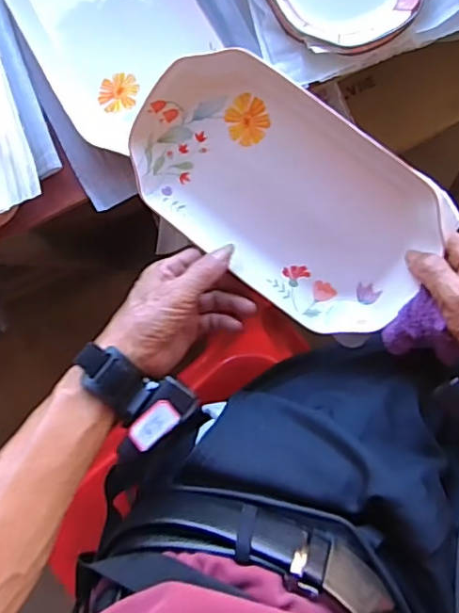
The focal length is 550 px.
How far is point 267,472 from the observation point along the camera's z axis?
461 millimetres

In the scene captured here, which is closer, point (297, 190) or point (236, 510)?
point (236, 510)

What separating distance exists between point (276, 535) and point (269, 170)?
0.964ft

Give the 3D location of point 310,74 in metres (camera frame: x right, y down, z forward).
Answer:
(0.081, -0.230, 0.510)

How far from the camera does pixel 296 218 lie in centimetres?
51.9

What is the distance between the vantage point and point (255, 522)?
0.436 m

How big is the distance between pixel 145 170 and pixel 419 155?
803mm

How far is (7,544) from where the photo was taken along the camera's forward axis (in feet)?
1.318

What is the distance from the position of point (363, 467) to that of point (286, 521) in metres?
0.070

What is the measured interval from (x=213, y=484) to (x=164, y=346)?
0.370 feet

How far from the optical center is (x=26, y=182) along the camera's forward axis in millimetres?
420

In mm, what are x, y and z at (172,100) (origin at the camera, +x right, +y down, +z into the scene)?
(-53, -192, 484)

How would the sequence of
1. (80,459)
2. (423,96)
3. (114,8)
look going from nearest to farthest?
(80,459), (114,8), (423,96)

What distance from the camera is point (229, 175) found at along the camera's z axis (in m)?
0.511

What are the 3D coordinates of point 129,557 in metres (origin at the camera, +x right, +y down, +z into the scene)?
(-0.070, 0.171, 0.439)

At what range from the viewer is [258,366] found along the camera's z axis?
615mm

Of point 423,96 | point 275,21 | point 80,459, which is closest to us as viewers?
point 80,459

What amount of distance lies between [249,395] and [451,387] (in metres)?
0.172

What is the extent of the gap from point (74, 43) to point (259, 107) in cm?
23.3

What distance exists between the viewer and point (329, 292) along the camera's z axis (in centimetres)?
52.5

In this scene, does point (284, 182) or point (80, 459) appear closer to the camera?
point (80, 459)

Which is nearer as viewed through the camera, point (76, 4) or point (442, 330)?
point (442, 330)

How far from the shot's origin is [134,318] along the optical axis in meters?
0.466
